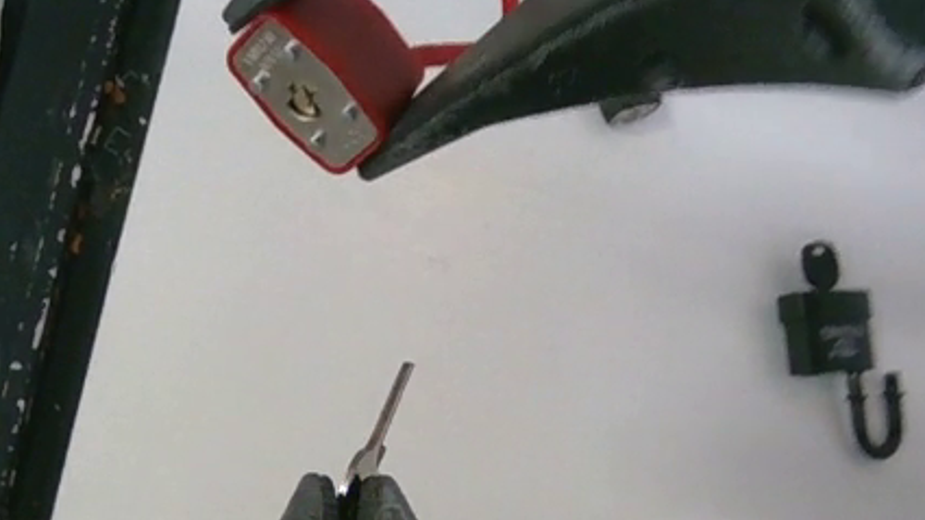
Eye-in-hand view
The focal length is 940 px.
Across, is the small red lock at column 323, row 59 bigger than 7 cm?
a. No
b. Yes
a.
Estimate how far from the lens the small red lock at column 323, row 59 is.
a. 153.2 cm
b. 36.5 cm
c. 74.7 cm
d. 17.8 cm
d.
